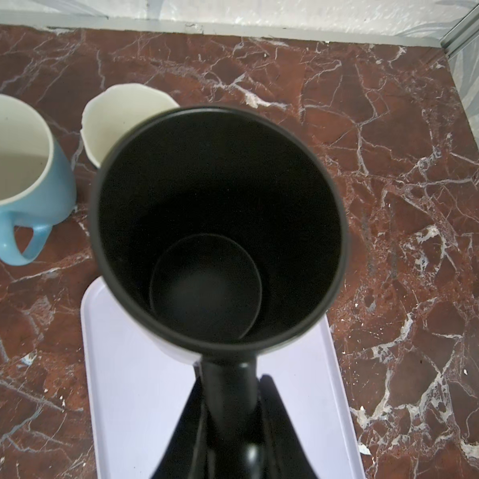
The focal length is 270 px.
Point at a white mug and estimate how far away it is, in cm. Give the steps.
Pixel: (127, 103)
Opposite edges: (83, 141), (154, 88)
Size in pixels = sqrt((154 - 83)**2 + (141 - 88)**2) = 89 px
Physical size ~ 7.2 cm
Depth = focal length * physical size / size in pixels = 270 * 7.2 / 89 = 21.8 cm
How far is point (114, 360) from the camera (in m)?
0.276
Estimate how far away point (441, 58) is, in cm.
52.6
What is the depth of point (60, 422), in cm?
25.7
